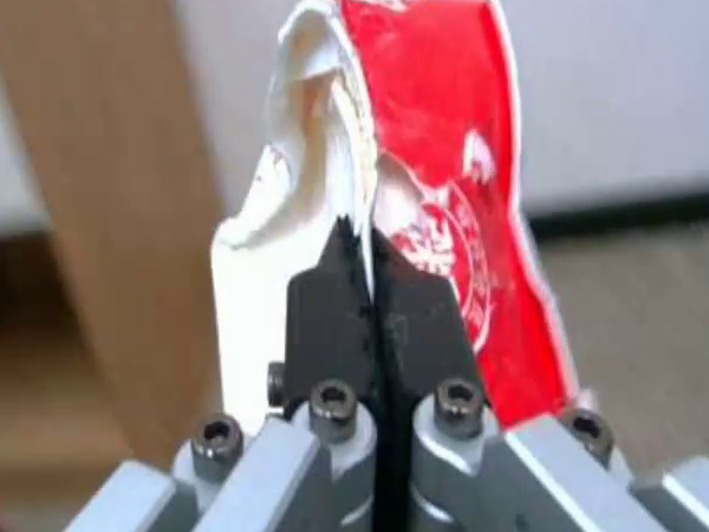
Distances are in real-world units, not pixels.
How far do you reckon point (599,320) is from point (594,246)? About 121mm, straight-line.
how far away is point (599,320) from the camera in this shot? It's 697mm away.
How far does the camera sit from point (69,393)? Estimated at 656mm.
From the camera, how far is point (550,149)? I'd estimate 745mm.
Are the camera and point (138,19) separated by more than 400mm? Yes.
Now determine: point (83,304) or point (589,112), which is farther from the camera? The farther one is point (589,112).
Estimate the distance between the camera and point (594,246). The depth is 792mm.
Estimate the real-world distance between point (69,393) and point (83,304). 220mm
